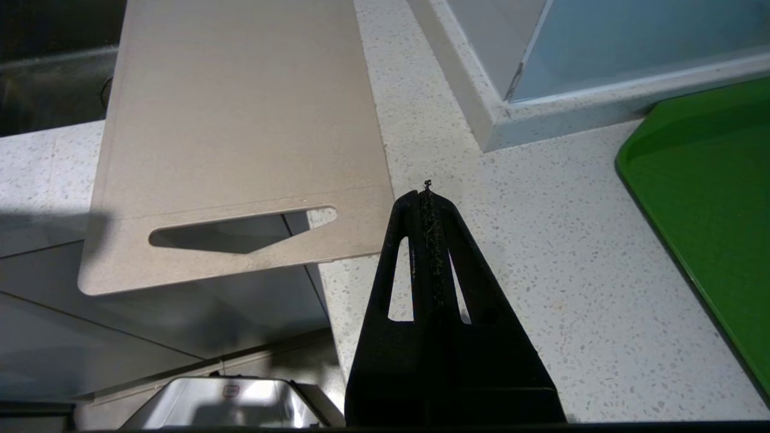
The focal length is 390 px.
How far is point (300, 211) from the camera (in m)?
0.322
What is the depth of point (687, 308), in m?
0.302
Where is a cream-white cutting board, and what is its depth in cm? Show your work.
Pixel: (241, 120)
Opposite edges: (101, 147), (383, 147)
Span in the image = 383 - 101 = 282 px
Physical span ≈ 24.5 cm
Distance = focal length × physical span / span in the image = 390 × 24.5 / 282 = 33.9 cm
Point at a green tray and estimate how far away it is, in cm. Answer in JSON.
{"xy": [703, 198], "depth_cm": 34.6}
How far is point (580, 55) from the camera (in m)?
0.303
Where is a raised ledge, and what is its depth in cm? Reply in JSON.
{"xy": [476, 102], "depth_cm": 34.7}
